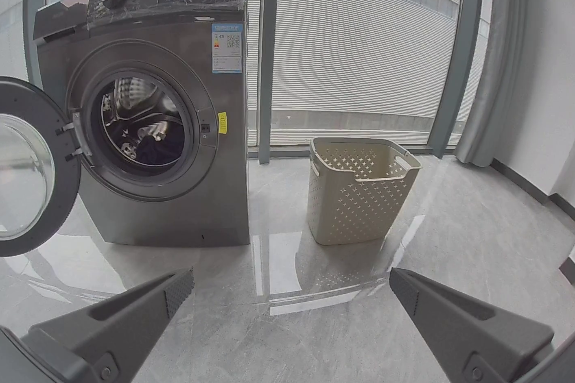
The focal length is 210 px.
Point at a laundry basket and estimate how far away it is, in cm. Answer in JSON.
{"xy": [349, 202], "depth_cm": 66.7}
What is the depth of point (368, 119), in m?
1.440
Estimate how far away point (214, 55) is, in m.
0.421
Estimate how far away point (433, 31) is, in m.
1.156
